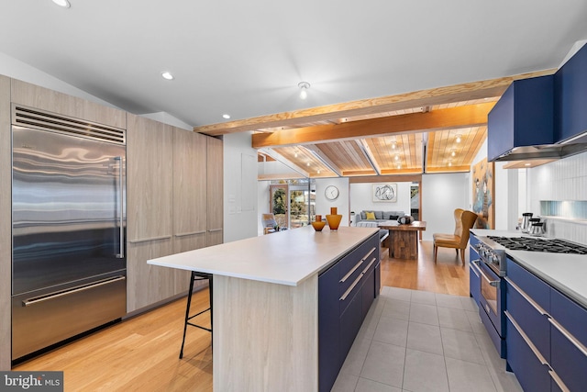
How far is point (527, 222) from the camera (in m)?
2.702
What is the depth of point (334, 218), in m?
3.098
